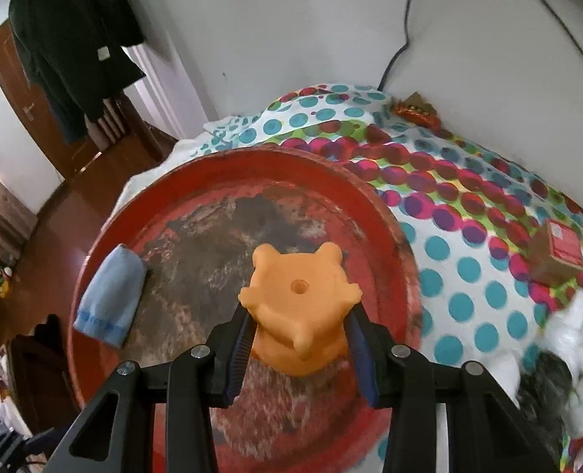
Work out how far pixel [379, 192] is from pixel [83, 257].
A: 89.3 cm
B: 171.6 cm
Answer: B
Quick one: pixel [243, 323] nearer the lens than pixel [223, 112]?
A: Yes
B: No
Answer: A
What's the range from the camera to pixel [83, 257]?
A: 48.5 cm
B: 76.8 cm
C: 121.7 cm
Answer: C
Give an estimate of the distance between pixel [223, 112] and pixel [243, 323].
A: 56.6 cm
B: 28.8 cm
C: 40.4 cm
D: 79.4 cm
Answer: D
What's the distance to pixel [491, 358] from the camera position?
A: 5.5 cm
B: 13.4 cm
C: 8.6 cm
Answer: B
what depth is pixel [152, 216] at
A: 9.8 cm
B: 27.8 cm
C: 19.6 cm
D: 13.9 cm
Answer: B
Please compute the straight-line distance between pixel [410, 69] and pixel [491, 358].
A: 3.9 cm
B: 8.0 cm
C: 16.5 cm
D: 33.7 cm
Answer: D
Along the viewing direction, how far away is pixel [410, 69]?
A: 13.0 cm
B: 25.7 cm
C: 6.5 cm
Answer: B
